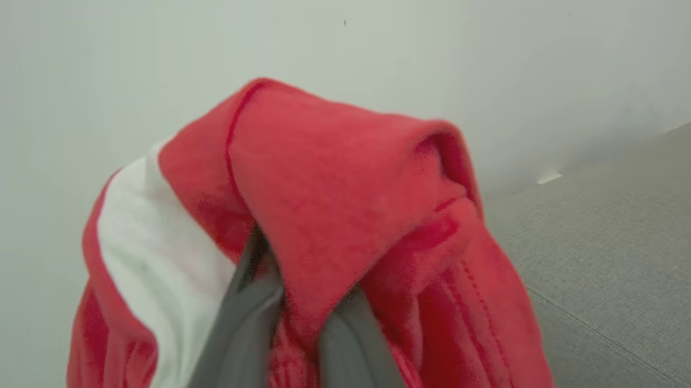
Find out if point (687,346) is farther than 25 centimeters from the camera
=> yes
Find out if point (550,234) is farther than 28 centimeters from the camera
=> yes
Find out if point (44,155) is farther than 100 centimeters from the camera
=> no
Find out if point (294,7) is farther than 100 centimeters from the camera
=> no
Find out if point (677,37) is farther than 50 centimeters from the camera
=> yes
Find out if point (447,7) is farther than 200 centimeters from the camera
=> no
